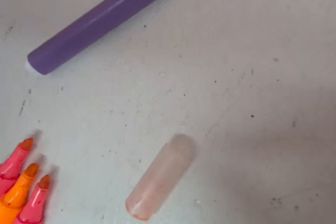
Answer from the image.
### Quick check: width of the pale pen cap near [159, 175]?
Looks like 1.7 cm.

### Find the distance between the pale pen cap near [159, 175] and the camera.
15.4 cm or so.

